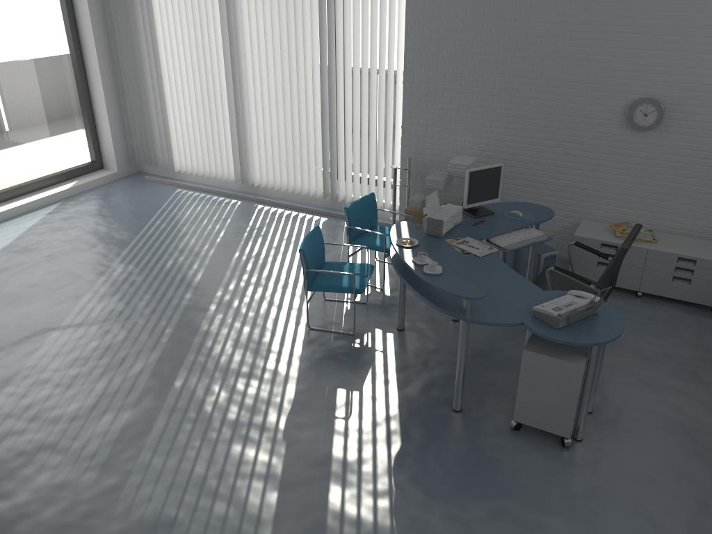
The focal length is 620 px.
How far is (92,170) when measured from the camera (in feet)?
27.7

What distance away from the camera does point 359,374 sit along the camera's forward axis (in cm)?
446

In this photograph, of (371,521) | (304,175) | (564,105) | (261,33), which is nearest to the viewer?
(371,521)

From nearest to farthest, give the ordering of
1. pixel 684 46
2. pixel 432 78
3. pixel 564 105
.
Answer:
pixel 684 46, pixel 564 105, pixel 432 78

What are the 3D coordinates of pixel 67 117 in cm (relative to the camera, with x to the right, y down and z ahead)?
(-374, -193, 800)

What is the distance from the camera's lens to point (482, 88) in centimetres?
587

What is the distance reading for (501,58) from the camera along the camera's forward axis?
18.6ft

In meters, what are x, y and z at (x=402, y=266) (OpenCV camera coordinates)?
(0.32, 0.00, 4.32)

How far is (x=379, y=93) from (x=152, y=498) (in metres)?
4.54

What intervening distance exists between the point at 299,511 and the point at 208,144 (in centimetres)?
555

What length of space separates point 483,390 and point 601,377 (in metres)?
0.89

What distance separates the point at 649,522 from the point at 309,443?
1.95m

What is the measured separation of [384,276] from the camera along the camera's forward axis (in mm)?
5548

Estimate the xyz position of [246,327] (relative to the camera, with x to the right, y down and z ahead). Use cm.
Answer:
(-89, 49, 504)

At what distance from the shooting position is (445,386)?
170 inches

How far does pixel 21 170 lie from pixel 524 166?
19.6 ft

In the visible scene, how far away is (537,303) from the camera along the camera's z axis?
3.85 m

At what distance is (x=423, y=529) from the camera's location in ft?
10.6

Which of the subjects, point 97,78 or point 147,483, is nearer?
point 147,483

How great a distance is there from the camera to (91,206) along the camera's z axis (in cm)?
756

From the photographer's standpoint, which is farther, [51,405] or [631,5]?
[631,5]

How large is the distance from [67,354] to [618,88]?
5010mm
